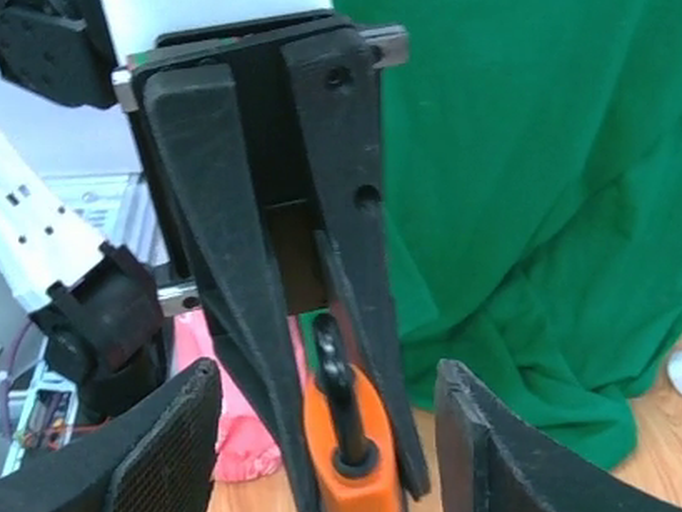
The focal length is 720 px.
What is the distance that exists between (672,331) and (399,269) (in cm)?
28.8

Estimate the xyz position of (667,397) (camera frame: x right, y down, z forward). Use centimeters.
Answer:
(27.4, 11.9, 58.8)

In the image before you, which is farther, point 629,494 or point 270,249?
point 270,249

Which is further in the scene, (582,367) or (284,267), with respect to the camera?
(582,367)

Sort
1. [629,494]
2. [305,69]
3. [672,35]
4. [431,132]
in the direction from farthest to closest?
[672,35], [431,132], [305,69], [629,494]

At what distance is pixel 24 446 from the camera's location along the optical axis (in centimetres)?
57.1

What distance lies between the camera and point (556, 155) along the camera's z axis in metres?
0.481

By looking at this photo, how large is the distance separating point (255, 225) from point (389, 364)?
5.0 centimetres

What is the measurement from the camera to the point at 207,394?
0.122 meters

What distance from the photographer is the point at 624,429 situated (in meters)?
0.533

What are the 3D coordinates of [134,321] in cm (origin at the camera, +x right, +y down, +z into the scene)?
(-14.6, 4.6, 51.0)

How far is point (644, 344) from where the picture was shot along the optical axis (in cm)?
57.5

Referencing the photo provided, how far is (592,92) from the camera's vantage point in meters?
0.450

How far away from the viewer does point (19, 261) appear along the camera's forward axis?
0.470 metres

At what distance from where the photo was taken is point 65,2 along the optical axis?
27.9 centimetres

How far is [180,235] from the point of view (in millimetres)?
205

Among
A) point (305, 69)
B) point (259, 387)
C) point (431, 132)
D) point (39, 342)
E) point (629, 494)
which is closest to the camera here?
point (629, 494)

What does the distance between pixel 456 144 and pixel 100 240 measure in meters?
0.255

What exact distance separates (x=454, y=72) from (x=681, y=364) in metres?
0.347

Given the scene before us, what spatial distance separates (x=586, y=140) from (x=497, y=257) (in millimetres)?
112

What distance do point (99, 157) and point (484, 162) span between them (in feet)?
1.659

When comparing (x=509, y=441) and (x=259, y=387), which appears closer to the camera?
(x=509, y=441)

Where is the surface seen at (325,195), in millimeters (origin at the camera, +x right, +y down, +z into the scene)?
(-4, -16, 190)
